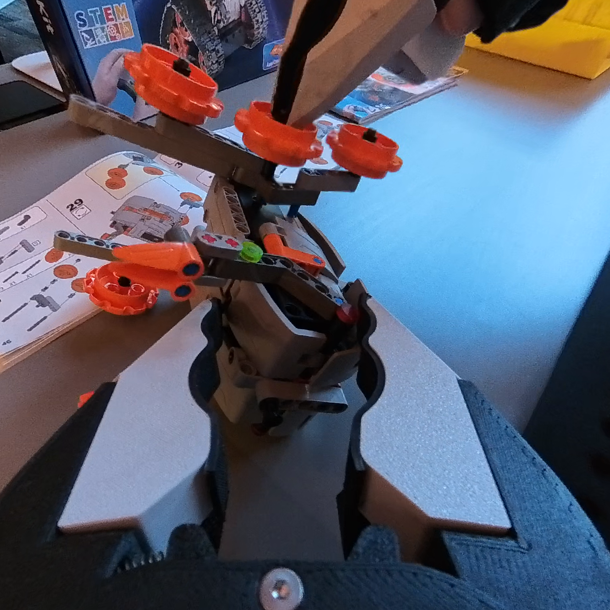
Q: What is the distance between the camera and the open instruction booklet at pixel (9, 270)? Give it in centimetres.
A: Roughly 23.6 cm.
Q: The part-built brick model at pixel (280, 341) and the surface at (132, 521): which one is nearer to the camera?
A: The surface at (132, 521), by the look of it.
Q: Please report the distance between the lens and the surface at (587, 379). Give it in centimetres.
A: About 18.6 cm.
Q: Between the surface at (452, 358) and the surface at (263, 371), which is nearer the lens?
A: The surface at (263, 371).
